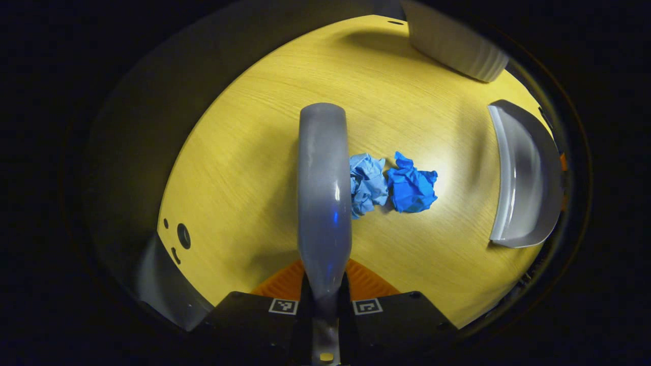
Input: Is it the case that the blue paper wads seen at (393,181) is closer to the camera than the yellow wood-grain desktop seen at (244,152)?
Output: yes
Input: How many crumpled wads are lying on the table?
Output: Two
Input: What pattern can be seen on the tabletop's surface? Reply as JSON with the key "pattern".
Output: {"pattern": "wood grain"}
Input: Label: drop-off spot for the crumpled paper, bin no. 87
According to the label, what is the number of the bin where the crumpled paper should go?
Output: The label says the crumpled paper should go in bin number 87.
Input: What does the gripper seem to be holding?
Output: A smooth grey handle-like object
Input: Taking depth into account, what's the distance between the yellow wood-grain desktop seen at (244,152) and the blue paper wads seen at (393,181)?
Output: As the crow flies, the yellow wood-grain desktop seen at (244,152) to the blue paper wads seen at (393,181) is 0.17 m.
